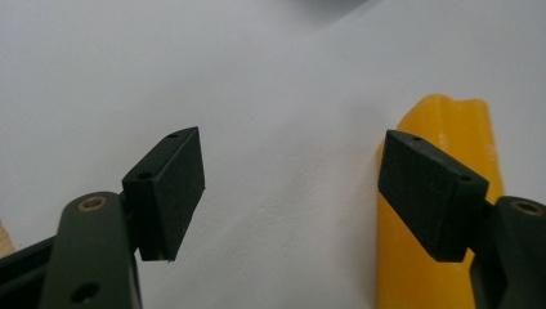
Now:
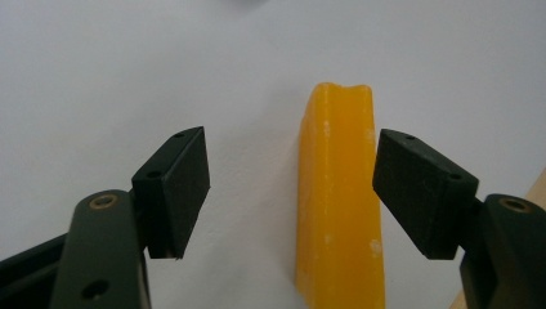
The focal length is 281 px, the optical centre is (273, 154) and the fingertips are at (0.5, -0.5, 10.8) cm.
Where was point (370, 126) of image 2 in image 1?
[489, 142]
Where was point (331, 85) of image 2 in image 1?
[442, 97]
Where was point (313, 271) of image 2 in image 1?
[432, 296]
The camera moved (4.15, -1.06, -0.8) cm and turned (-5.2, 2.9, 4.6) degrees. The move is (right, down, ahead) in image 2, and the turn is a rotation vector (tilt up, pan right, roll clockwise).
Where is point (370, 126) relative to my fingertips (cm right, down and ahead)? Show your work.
Same point in image 1: (489, 142)
Lens distortion: small
With the camera's turn undone = (489, 142) rotated by (5.2, -2.9, -4.6) degrees = (467, 101)
Shift in x = 467 - 370 = 97 px
Pixels from centre = 467 - 273 = 194 px
Depth = (focal length · move right - pixels from centre · move ahead) / shift = (281 · 4.15 - 194 · (-0.8)) / 97 = (1166.15 - (-155.2)) / 97 = 1321.35 / 97 = 13.6 cm
Right of the camera = (x - centre x) · depth / focal length = (370 - 273) · 13.6 / 281 = 4.7 cm
Down from the camera = (y - centre y) · depth / focal length = (126 - 154) · 13.6 / 281 = -1.4 cm
Offset = (right, down, depth) - fingertips = (4.7, -1.4, 13.6) - (0.5, -0.5, 10.8) = (4.2, -0.9, 2.8) cm
Between the fingers? no
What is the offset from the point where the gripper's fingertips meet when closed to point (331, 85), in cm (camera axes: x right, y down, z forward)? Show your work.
Same point in image 1: (442, 97)
Lens distortion: small
With the camera's turn undone = (442, 97) rotated by (5.2, -2.9, -4.6) degrees = (421, 59)
Shift in x = 421 - 331 = 90 px
Pixels from centre = 421 - 273 = 148 px
Depth = (focal length · move right - pixels from centre · move ahead) / shift = (281 · 4.15 - 148 · (-0.8)) / 90 = (1166.15 - (-118.4)) / 90 = 1284.55 / 90 = 14.3 cm
Right of the camera = (x - centre x) · depth / focal length = (331 - 273) · 14.3 / 281 = 3.0 cm
Down from the camera = (y - centre y) · depth / focal length = (85 - 154) · 14.3 / 281 = -3.5 cm
Offset = (right, down, depth) - fingertips = (3.0, -3.5, 14.3) - (0.5, -0.5, 10.8) = (2.5, -3.0, 3.5) cm
Between the fingers? no
